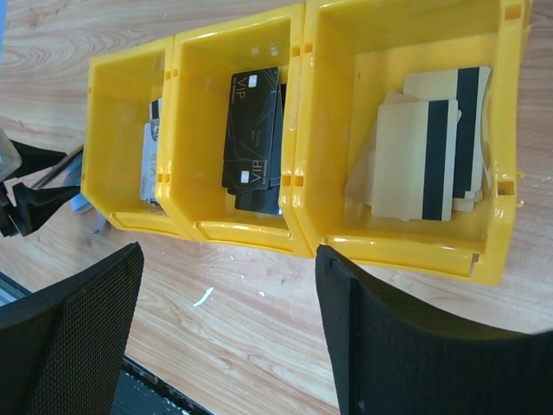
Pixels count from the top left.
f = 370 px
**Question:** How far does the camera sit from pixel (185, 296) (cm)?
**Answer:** Approximately 39.2 cm.

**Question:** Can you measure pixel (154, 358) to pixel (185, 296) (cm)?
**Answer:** Approximately 8.9 cm.

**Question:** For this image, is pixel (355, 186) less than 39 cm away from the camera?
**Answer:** Yes.

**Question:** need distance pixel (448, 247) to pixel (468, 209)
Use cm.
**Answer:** Approximately 4.4 cm.

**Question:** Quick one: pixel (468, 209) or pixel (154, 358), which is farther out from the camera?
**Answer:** Pixel (154, 358).

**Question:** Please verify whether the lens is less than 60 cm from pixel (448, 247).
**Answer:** Yes.

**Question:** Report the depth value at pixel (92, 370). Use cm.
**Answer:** Approximately 9.5 cm.

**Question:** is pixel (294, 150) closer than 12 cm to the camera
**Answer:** No.

